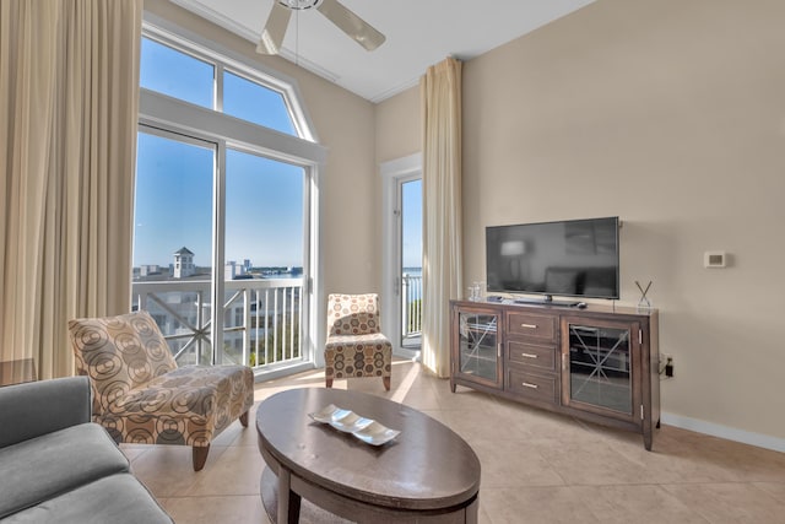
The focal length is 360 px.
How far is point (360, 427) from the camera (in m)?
1.509
